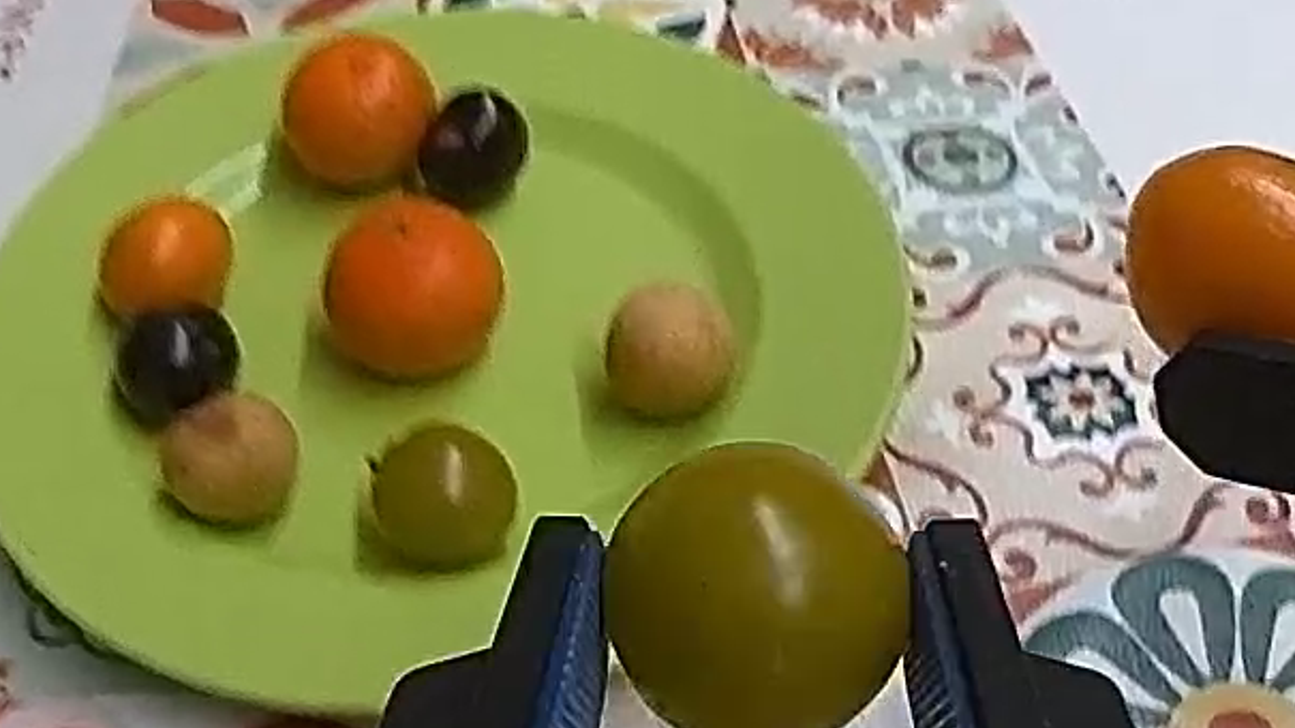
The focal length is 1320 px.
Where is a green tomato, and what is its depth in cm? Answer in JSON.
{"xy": [750, 579], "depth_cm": 10.8}
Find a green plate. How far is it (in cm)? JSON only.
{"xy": [666, 163], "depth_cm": 33.5}
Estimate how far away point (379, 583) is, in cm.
23.4
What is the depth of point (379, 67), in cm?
32.0
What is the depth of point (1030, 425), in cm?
28.7
